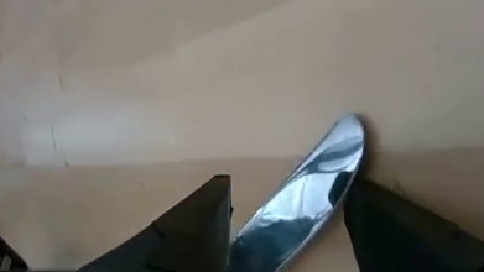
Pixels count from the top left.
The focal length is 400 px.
The side-to-side move that centers the gripper on the silverware near (269, 242) is 7 millimetres left.
